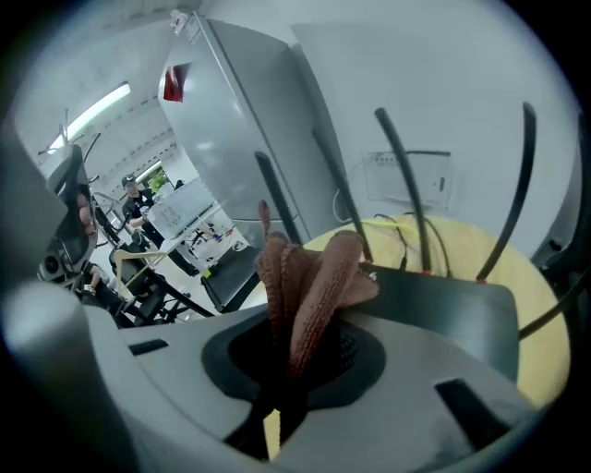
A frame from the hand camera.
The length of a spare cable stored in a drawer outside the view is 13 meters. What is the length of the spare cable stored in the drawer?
13 meters
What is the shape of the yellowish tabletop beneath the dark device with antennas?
Round
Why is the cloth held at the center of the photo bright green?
The cloth at the center is not bright green; it is reddish-brown.
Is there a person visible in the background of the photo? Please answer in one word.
Yes
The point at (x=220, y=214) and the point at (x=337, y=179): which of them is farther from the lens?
the point at (x=220, y=214)
